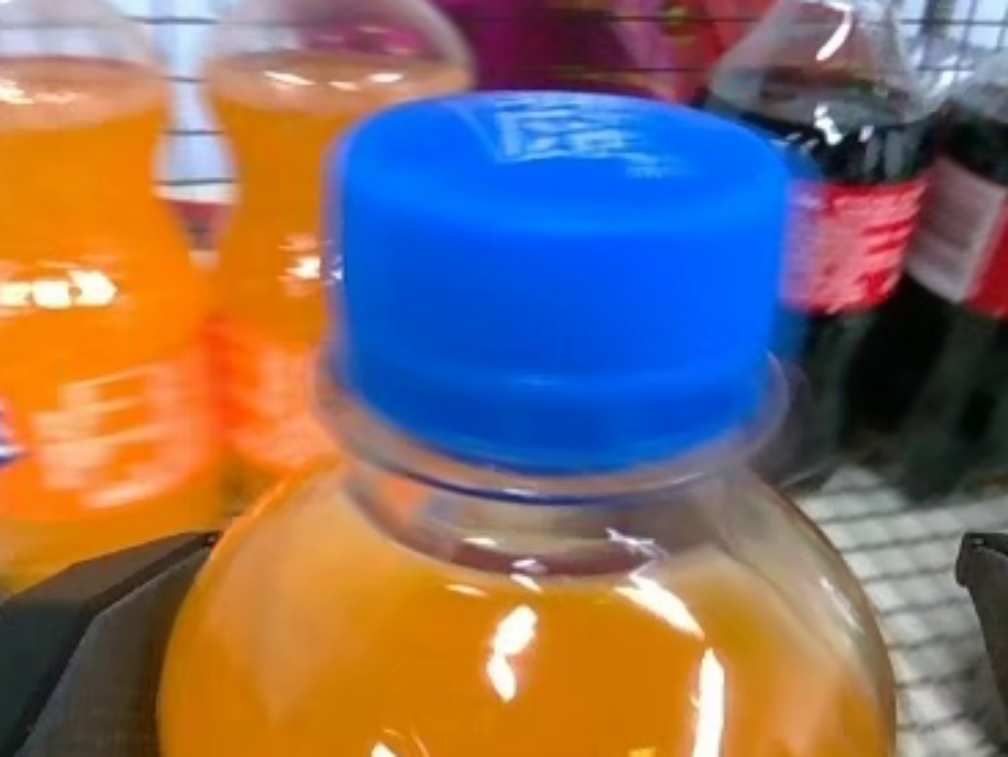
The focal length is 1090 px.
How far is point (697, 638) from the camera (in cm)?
7.3
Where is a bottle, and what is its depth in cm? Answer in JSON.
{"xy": [525, 722], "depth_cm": 7.0}
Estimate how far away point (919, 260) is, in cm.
29.1
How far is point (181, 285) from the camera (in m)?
0.23
